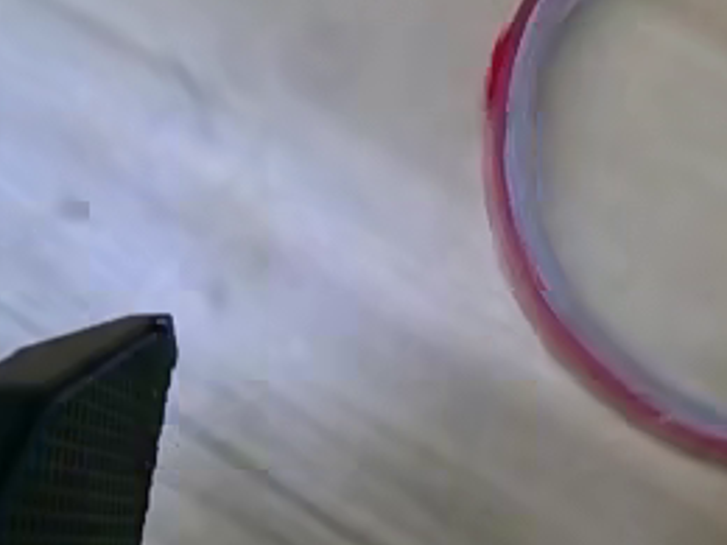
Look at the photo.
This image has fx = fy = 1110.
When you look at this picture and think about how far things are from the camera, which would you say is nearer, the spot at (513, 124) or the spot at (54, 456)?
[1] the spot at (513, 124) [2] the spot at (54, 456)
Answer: [2]
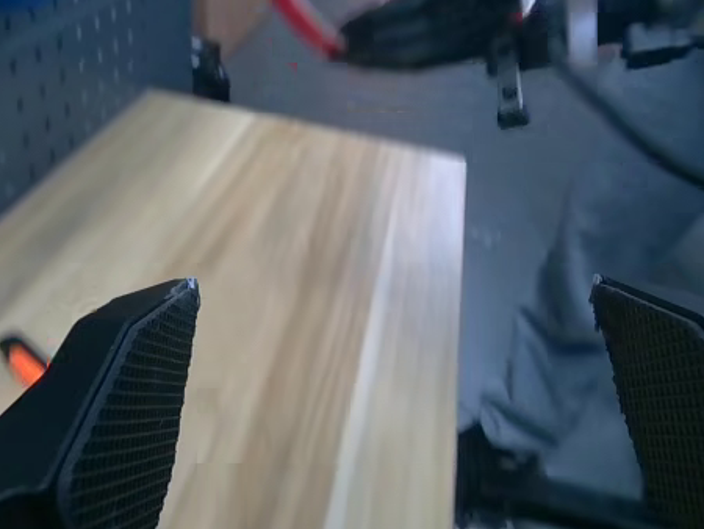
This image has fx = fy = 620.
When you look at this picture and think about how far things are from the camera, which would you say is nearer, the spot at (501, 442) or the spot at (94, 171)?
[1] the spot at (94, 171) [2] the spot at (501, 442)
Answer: [1]
